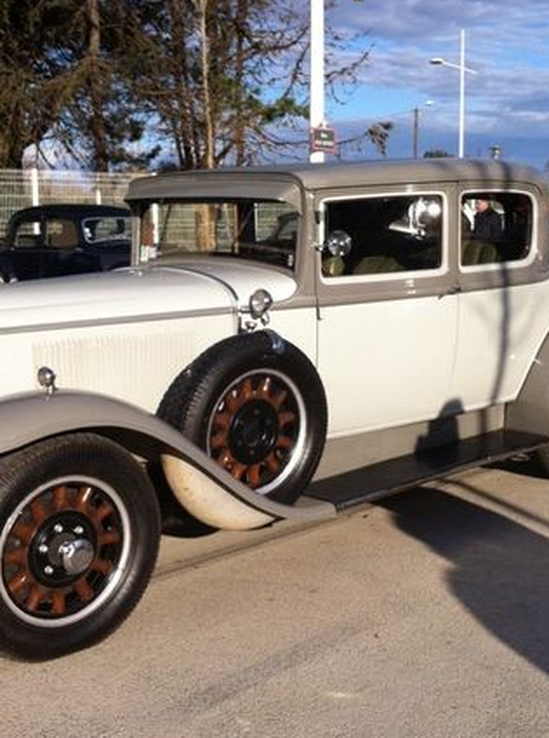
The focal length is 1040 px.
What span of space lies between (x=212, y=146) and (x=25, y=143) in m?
6.73

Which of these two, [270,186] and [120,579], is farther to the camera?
[270,186]

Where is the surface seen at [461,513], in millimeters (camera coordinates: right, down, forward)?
(1037, 799, 5768)

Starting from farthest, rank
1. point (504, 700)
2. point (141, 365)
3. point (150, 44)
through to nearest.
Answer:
point (150, 44), point (141, 365), point (504, 700)

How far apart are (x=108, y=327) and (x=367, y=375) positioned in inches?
55.5

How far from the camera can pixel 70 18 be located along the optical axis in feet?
78.2

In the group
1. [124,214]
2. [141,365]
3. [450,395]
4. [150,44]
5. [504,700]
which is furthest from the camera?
[150,44]

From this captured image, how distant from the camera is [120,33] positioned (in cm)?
2411

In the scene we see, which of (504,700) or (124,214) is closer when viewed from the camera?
(504,700)

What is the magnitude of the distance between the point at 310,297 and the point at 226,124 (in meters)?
15.1

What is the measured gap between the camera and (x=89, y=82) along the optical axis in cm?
2276

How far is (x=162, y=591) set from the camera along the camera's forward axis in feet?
15.3

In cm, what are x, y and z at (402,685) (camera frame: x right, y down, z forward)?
(46, 113, 375)

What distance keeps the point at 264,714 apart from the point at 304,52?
55.4 ft

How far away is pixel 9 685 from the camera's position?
3.84m

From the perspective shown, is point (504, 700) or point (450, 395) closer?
point (504, 700)

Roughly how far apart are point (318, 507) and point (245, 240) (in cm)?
145

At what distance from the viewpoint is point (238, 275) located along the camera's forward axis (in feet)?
16.3

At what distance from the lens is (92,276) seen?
497 centimetres

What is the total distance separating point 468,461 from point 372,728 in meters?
2.10

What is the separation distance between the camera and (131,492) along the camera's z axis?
4073mm

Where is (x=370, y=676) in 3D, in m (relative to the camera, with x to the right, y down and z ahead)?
(0.35, 1.12, 3.83)

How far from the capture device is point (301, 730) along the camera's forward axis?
3.46m
